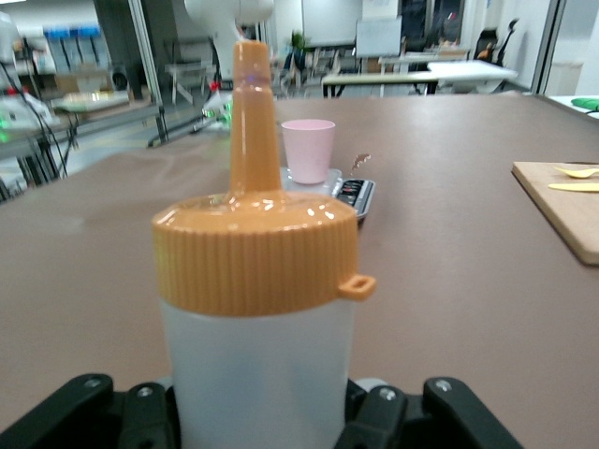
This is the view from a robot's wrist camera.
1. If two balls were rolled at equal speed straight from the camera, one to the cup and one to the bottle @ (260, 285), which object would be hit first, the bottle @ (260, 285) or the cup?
the bottle
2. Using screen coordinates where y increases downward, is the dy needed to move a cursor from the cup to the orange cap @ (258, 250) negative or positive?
positive
